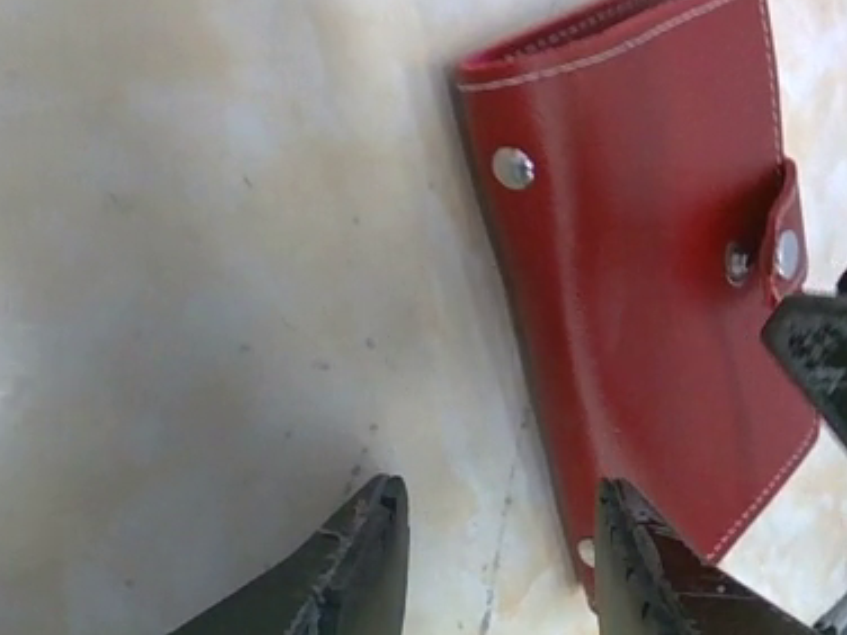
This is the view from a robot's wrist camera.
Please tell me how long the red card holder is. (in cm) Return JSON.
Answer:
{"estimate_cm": 11.1}
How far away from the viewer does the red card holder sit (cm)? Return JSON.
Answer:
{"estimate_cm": 16.3}
